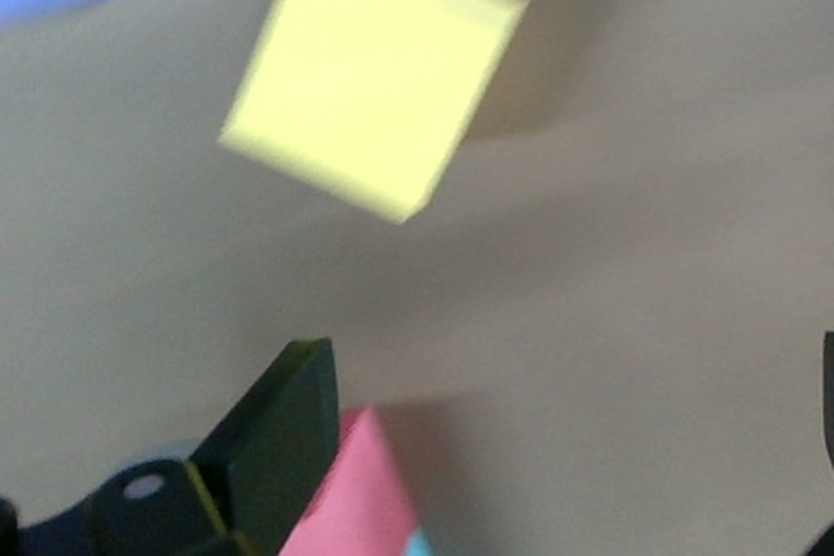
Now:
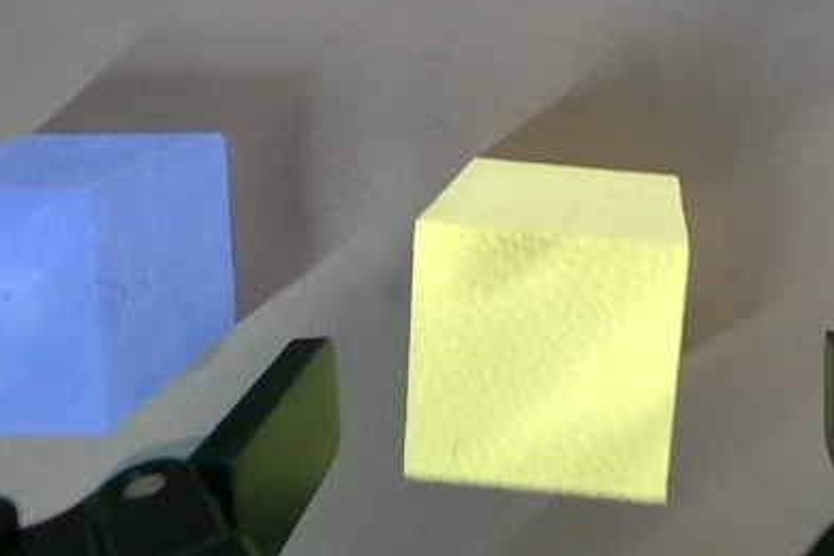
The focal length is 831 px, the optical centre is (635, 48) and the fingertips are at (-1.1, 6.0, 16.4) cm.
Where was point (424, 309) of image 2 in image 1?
[282, 19]
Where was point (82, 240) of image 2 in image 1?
out of view
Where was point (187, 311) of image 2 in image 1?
out of view
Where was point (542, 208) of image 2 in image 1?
out of view
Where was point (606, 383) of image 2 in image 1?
[403, 115]
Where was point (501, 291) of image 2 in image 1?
[347, 26]
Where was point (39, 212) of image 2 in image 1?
out of view
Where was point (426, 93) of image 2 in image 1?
out of view
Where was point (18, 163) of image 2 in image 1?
out of view
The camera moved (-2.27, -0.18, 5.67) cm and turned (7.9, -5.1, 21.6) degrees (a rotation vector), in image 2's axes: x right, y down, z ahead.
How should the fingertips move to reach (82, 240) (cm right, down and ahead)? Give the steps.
Same point in image 1: out of view, so can't triangulate
Depth by eye ≈ 18.5 cm
Right of the camera ≈ -12.5 cm
Down from the camera ≈ 4.3 cm
Offset = (right, down, depth) − fingertips = (-12.5, 4.3, 18.5) − (-1.1, 6.0, 16.4) = (-11.4, -1.7, 2.1) cm
Between the fingers? no
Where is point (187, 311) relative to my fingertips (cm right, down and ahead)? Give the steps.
Same point in image 1: out of view, so can't triangulate
Depth by eye ≈ 22.4 cm
Right of the camera ≈ -12.2 cm
Down from the camera ≈ 7.2 cm
Offset = (right, down, depth) − fingertips = (-12.2, 7.2, 22.4) − (-1.1, 6.0, 16.4) = (-11.1, 1.2, 6.0) cm
Between the fingers? no
